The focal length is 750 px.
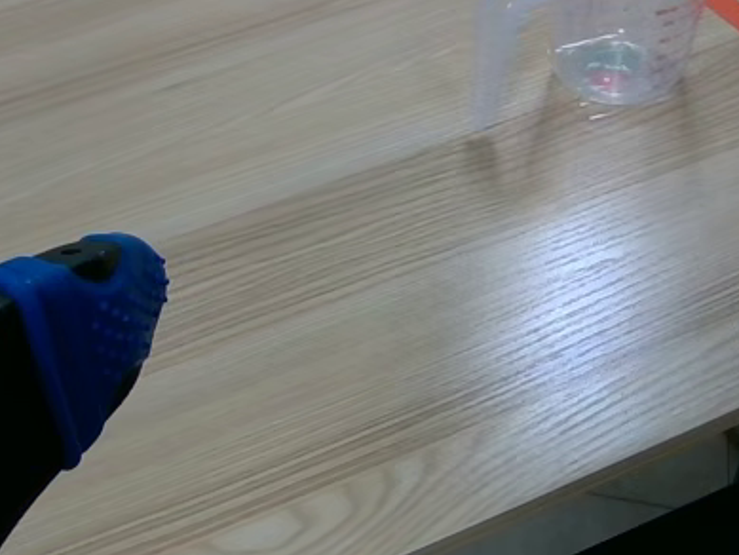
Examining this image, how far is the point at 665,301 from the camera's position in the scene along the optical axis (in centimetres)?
32.5

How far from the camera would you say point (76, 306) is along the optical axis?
93 mm

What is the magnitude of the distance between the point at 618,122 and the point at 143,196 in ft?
0.877

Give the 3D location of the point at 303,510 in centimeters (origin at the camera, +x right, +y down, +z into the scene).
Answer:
(-2.5, 9.0, 29.5)

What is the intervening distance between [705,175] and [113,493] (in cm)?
31.1

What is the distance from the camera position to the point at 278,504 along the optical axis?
0.976ft

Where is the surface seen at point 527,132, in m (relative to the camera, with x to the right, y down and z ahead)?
(0.087, -0.080, 0.406)

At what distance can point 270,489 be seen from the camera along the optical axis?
0.302 m

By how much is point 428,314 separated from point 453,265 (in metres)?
0.030

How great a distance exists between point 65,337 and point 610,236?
30.2cm

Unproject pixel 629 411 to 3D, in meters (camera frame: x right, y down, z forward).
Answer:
(0.104, 0.053, 0.296)

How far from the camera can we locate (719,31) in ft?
1.421

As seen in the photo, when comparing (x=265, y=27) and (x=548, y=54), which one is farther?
(x=265, y=27)

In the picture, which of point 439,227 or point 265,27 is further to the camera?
point 265,27

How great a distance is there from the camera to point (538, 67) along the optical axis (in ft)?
1.439

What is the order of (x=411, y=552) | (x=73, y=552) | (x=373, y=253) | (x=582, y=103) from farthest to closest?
1. (x=582, y=103)
2. (x=373, y=253)
3. (x=73, y=552)
4. (x=411, y=552)

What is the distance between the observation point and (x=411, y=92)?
0.444m

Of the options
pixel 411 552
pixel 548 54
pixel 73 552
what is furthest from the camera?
pixel 548 54

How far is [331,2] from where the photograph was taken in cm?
52.2

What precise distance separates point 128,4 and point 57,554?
416mm

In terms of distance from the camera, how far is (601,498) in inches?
39.53

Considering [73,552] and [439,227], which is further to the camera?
[439,227]

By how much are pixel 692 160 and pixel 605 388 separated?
143mm
